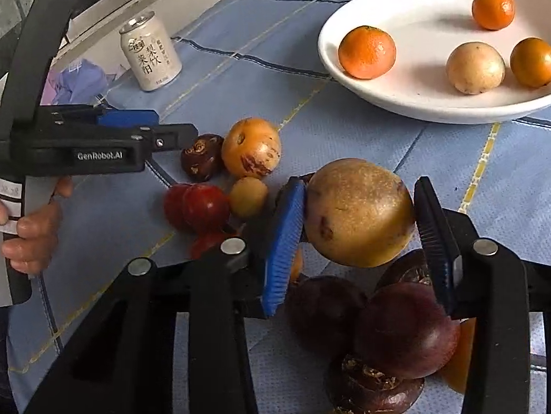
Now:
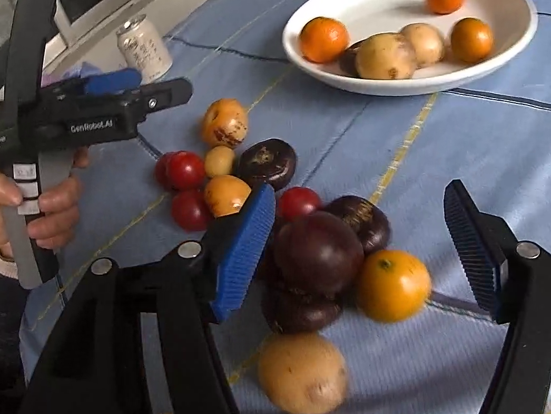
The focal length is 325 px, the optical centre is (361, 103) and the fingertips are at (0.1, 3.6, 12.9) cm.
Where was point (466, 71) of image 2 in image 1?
[538, 98]
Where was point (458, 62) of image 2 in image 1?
[520, 87]
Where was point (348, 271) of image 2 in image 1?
[444, 355]
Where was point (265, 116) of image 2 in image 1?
[299, 140]
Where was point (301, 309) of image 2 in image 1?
[380, 395]
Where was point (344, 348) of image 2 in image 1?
out of view
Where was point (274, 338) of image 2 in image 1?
out of view
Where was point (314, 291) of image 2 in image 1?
[400, 375]
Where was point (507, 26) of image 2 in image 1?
out of view
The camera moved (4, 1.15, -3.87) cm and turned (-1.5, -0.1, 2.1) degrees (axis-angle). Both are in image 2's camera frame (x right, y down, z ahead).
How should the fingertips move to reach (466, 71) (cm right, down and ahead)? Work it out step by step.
In image 1: (538, 98)
Lens distortion: too large to triangulate
Depth ≈ 21.9 cm
Right of the camera ≈ 7.4 cm
Down from the camera ≈ -2.2 cm
From the fingertips = (right, down, depth) - fingertips = (7.4, -2.2, 21.9) - (0.1, 3.6, 12.9) = (7.3, -5.8, 9.0) cm
Would the fingertips close on that exact spot? no
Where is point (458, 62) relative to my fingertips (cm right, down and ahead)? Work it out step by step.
In image 1: (520, 87)
Lens distortion: too large to triangulate
Depth ≈ 27.6 cm
Right of the camera ≈ 8.5 cm
Down from the camera ≈ -3.6 cm
From the fingertips = (right, down, depth) - fingertips = (8.5, -3.6, 27.6) - (0.1, 3.6, 12.9) = (8.4, -7.2, 14.7) cm
Would the fingertips close on that exact spot? no
